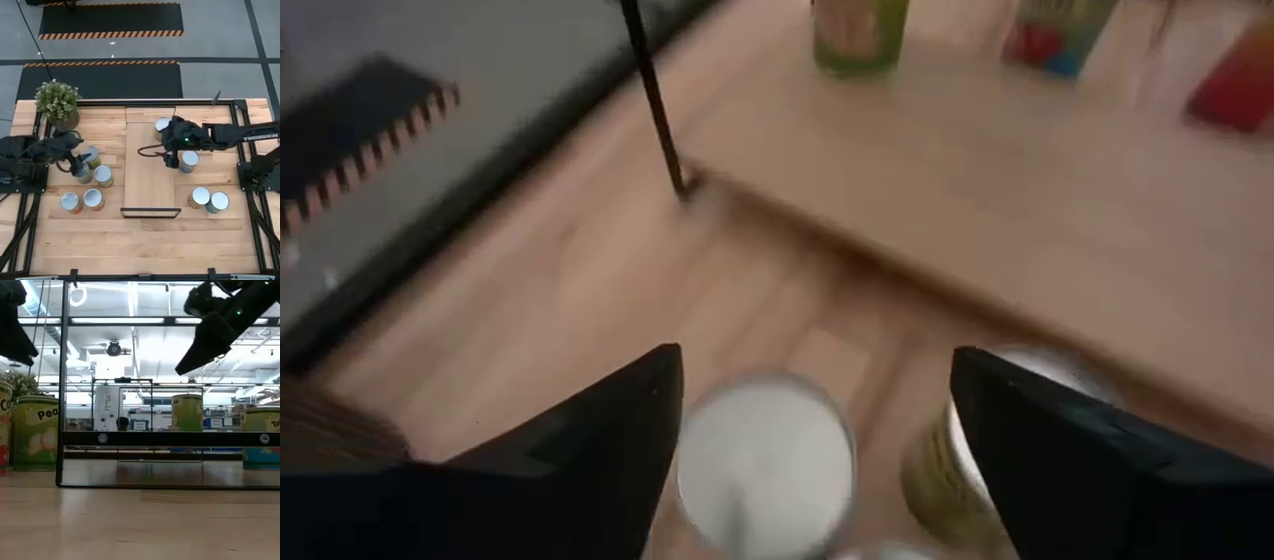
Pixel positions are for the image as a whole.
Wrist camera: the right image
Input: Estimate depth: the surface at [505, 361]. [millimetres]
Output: 297 mm.
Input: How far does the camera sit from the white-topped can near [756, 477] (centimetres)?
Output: 17.4 cm.
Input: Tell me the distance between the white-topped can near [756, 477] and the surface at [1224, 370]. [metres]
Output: 0.253 m.
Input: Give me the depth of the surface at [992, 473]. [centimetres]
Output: 9.1 cm.
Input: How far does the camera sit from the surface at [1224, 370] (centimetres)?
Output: 25.7 cm.
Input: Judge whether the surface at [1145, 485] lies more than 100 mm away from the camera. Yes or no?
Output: No.
